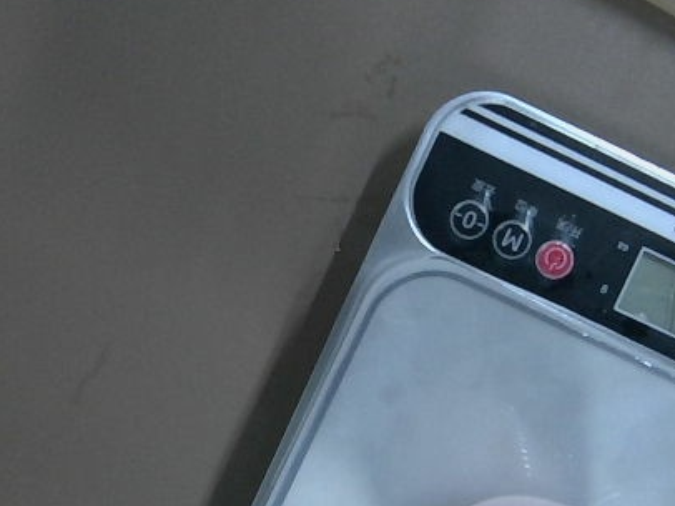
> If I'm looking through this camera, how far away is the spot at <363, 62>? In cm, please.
25.5 cm
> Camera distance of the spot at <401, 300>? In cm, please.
23.0 cm
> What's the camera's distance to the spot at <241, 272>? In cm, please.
25.4 cm
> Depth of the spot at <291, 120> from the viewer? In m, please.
0.254 m
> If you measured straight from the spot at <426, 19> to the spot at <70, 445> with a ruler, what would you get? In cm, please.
18.2 cm
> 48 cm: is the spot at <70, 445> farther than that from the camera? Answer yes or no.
No
